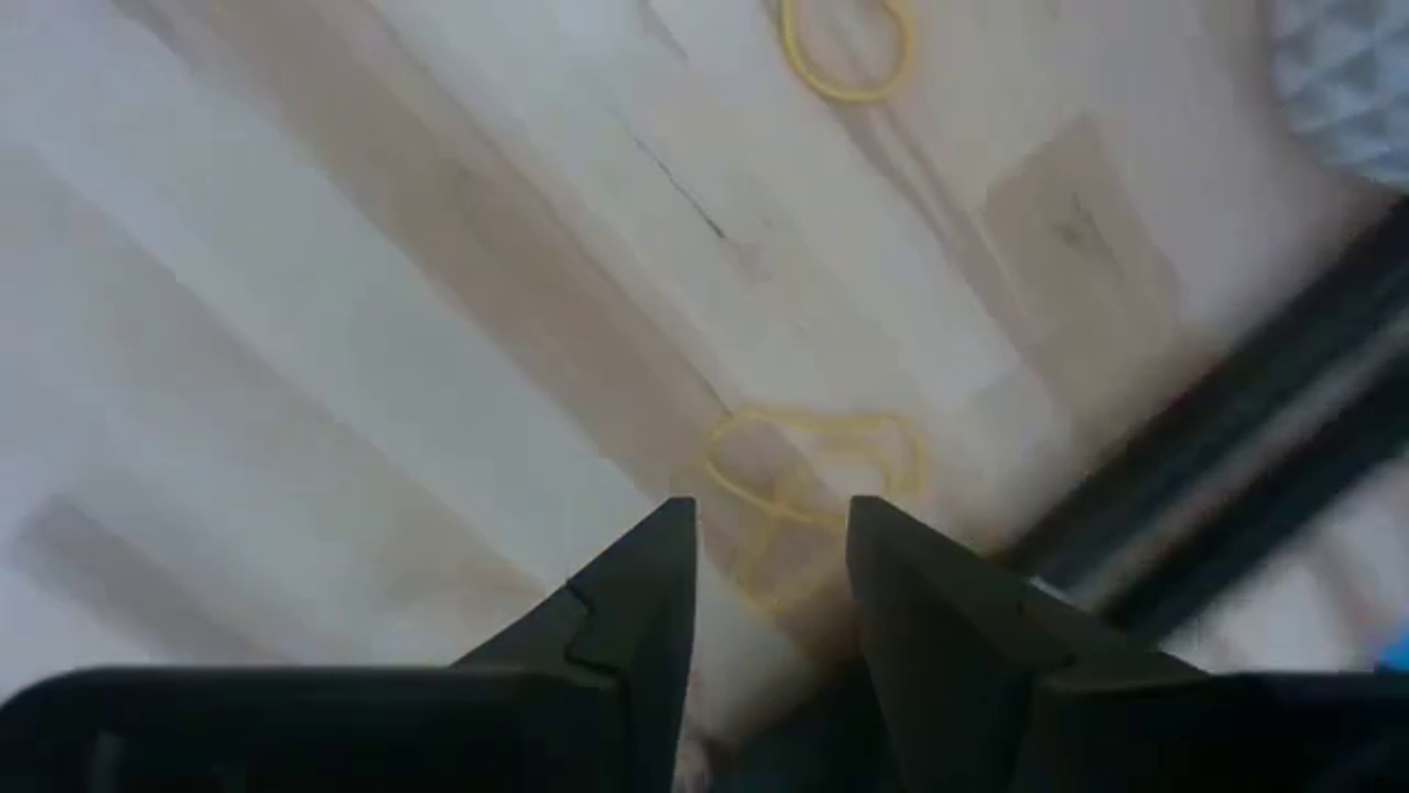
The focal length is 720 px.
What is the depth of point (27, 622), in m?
0.196
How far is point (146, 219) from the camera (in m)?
0.172
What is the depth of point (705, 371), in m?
0.215
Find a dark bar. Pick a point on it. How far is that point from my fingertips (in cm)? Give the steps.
Where the fingertips would meet: pixel (777, 523), depth ≈ 10.9 cm
Dark bar: pixel (1324, 327), depth ≈ 24.8 cm
Forward = object depth - fingertip depth = 24.8 - 10.9 = 13.9 cm
Right of the fingertips ≈ 20.5 cm
Down from the fingertips ≈ -4.5 cm
Straight-line distance = sqrt(forward^2 + right^2 + down^2) = sqrt(13.9^2 + 20.5^2 + (-4.5)^2) = 25.2 cm
